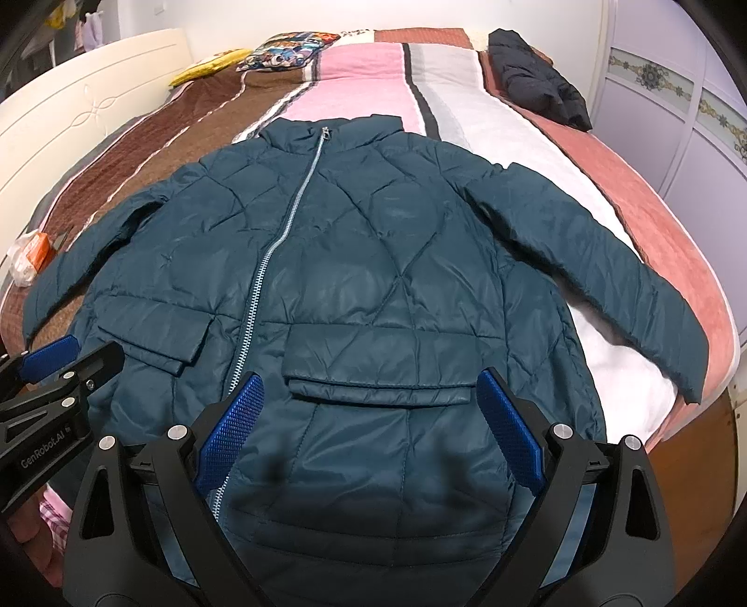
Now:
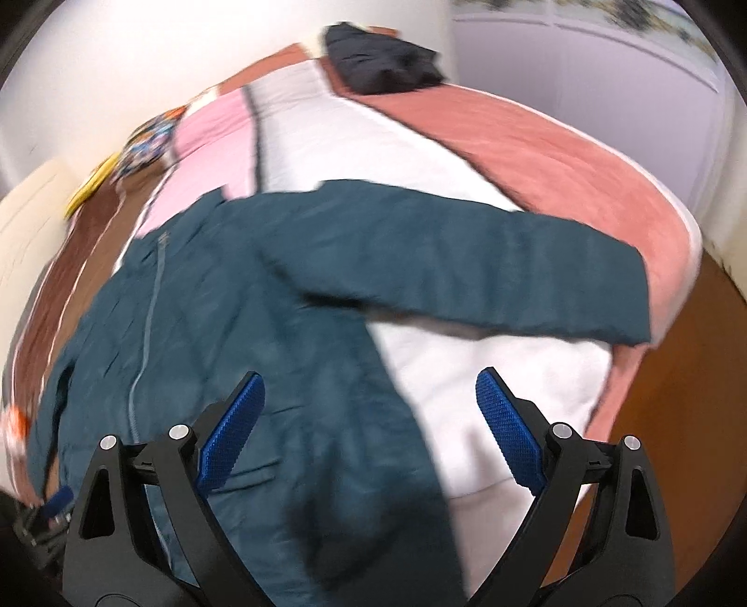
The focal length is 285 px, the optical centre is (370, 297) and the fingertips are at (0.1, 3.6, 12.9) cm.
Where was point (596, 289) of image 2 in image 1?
[683, 349]
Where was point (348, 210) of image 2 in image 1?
[545, 197]
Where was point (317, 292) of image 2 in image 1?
[528, 248]
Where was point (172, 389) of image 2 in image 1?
[343, 272]
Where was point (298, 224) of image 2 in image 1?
[499, 185]
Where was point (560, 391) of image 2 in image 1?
[651, 408]
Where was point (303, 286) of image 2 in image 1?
[516, 237]
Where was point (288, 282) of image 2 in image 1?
[492, 227]
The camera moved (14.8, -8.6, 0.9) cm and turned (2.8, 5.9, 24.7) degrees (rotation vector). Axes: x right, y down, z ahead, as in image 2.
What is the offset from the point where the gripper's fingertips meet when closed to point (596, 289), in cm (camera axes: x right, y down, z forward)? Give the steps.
In image 1: (683, 349)
Lens distortion: too large to triangulate
Depth: about 20.9 cm
Right of the camera: about 21.7 cm
Down from the camera: about -0.7 cm
Offset = (right, down, depth) - fingertips = (21.7, -0.7, 20.9) - (0.1, 3.6, 12.9) = (21.6, -4.3, 8.0) cm
Between the fingers? no
